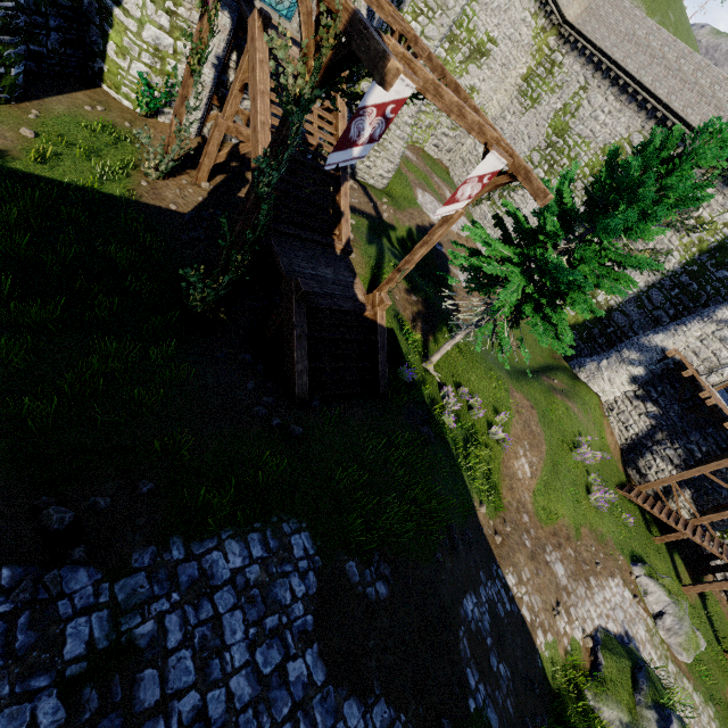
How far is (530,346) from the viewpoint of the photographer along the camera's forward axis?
25.9 meters

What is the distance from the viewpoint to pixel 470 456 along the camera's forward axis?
12531 millimetres

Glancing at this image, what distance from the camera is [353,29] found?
17.6 feet

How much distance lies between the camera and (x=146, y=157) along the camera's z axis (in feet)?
38.0

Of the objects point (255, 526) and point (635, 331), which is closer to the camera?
point (255, 526)

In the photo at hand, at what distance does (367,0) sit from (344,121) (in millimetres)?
3058

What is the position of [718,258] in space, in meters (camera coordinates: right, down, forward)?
(22.13, -6.57, 22.73)

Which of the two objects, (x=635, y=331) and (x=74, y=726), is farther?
(x=635, y=331)

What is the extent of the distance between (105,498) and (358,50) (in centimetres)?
717

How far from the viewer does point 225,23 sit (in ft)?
39.8

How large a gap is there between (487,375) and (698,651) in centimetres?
1463

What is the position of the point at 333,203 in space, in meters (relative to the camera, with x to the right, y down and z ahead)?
(-1.03, -5.52, 12.48)

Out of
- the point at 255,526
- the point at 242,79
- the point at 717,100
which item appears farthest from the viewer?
the point at 717,100

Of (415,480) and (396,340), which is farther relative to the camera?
(396,340)

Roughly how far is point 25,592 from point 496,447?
1456 centimetres

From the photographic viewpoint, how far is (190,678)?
3988 mm

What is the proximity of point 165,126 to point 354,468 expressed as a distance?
1539 centimetres

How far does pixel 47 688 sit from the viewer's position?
3.38 m

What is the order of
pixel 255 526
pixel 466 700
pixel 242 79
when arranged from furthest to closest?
pixel 242 79 → pixel 466 700 → pixel 255 526

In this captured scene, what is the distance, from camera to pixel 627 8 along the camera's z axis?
25578mm

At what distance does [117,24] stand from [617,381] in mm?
30036

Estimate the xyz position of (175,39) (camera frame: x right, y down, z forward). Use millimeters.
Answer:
(-6441, -11111, 12453)

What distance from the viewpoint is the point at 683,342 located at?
21641mm
